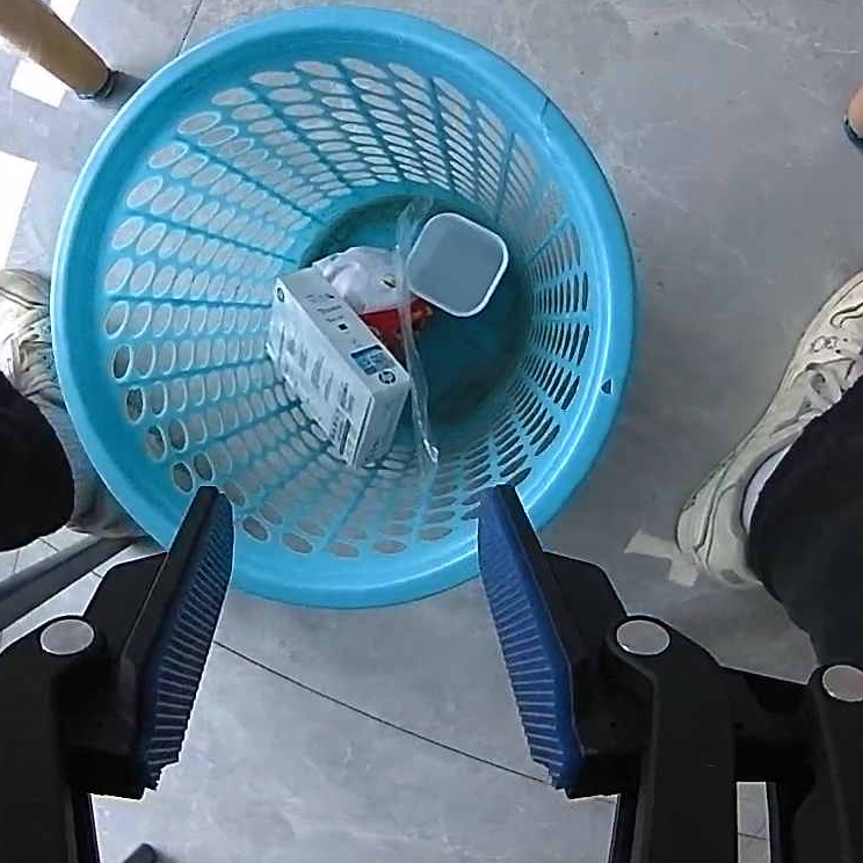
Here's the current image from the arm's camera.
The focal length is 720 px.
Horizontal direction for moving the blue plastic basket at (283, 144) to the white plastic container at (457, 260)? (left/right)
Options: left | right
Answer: right
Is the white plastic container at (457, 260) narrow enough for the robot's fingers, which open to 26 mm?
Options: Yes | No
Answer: No
